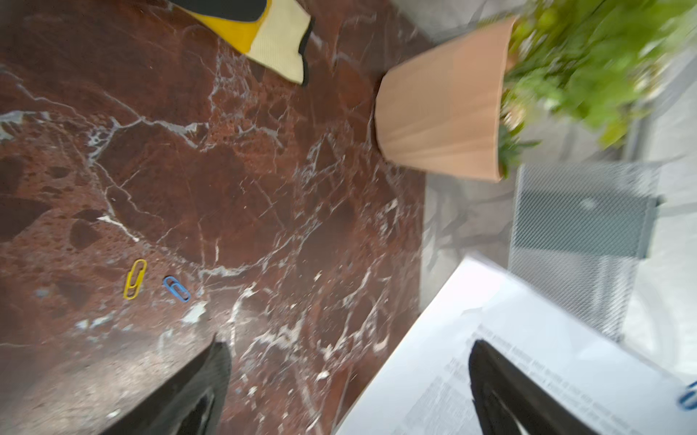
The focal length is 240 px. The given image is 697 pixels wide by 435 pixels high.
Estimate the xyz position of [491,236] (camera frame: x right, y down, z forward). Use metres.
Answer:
(0.374, 0.049, 0.636)

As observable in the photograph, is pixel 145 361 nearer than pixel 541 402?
No

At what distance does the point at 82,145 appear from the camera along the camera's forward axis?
156mm

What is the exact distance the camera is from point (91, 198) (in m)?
0.16

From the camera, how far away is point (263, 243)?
27.0cm

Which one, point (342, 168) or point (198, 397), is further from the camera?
point (342, 168)

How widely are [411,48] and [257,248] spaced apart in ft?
1.53

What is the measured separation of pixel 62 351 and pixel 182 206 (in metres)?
0.11

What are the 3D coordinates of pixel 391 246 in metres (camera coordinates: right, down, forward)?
(0.095, 0.060, 0.521)

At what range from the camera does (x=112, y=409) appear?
18.2 cm

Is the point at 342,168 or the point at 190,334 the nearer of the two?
the point at 190,334

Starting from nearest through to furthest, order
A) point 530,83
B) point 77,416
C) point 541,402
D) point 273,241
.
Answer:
point 541,402, point 77,416, point 273,241, point 530,83

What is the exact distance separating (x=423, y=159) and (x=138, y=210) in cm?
35.4

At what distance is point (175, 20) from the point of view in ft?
0.61

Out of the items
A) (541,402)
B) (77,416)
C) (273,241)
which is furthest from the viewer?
(273,241)

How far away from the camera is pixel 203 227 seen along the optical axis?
0.717 feet

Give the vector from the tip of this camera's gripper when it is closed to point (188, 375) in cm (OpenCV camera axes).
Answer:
(-5.0, -0.4, -1.9)

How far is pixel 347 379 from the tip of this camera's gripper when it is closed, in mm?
414

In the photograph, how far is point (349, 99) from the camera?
1.166ft

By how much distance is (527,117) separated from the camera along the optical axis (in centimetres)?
37.6

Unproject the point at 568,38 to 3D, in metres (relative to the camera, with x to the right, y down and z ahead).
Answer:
(0.265, -0.199, 0.292)

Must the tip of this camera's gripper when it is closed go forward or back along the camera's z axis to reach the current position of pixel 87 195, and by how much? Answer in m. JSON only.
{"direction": "forward", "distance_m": 0.065}

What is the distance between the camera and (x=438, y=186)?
0.69 metres

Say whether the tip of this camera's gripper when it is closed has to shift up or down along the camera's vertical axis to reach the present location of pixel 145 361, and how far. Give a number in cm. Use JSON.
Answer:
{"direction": "down", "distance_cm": 5.9}

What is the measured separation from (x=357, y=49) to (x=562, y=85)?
0.898 feet

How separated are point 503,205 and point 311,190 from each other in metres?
0.52

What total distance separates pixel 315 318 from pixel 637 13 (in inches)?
18.54
